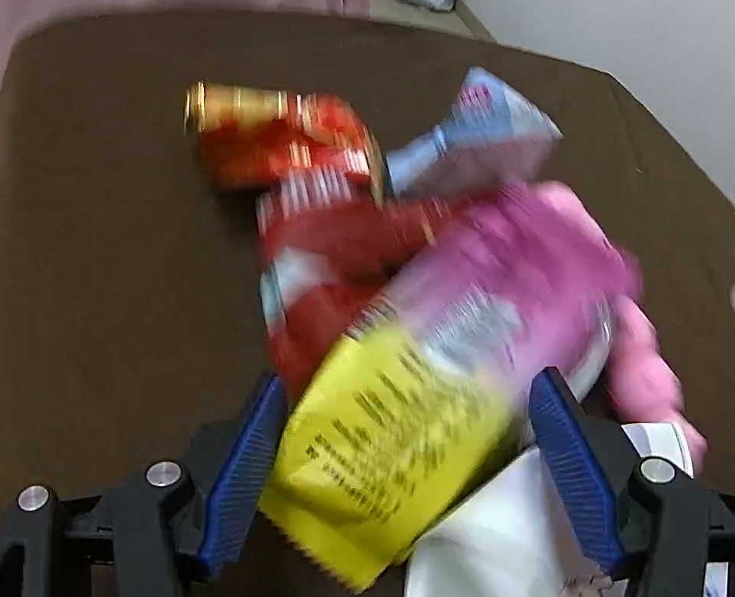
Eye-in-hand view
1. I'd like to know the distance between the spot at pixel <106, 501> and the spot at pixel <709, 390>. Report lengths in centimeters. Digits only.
25
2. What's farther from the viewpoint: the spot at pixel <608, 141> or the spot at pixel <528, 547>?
spot at pixel <608, 141>
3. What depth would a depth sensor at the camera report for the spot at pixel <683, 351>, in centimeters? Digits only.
20
